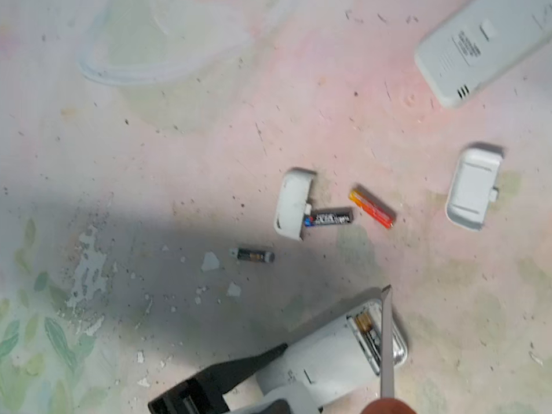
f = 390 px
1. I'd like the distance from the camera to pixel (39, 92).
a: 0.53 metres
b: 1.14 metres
a: 0.53 metres
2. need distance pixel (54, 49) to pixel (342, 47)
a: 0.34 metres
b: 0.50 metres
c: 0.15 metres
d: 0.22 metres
a: 0.34 metres
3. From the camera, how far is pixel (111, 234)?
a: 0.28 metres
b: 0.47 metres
b: 0.47 metres
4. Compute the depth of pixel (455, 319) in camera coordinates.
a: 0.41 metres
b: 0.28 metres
b: 0.28 metres
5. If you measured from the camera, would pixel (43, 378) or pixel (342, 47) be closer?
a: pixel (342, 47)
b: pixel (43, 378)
a: pixel (342, 47)
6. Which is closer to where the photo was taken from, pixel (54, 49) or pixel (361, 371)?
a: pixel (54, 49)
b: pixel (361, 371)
b: pixel (361, 371)
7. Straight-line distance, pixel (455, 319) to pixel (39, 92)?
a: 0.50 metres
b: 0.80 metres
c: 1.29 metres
a: 0.50 metres
